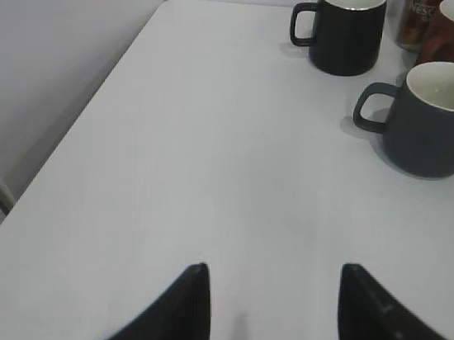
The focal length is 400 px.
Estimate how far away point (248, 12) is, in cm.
63.1
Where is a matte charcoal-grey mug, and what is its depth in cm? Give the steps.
Location: (433, 129)
Edges: (403, 168), (440, 62)
Span in pixels = √((440 − 403)² + (168 − 62)²) = 112 px
True span ≈ 10.8 cm
Depth = focal length × true span / span in pixels = 400 × 10.8 / 112 = 38.6 cm
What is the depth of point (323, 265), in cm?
32.8
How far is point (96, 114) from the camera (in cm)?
45.5
